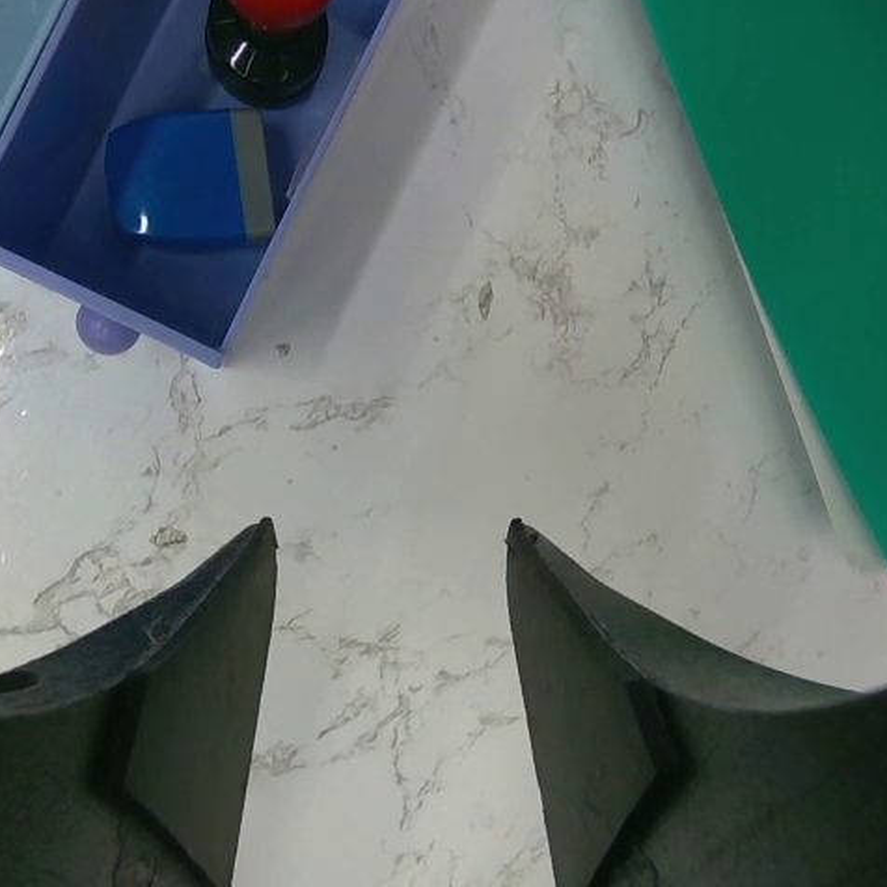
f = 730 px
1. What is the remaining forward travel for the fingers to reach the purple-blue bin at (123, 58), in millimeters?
Roughly 167 millimeters ahead of the tips.
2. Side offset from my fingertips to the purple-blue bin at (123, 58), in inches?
It's 3 inches left.
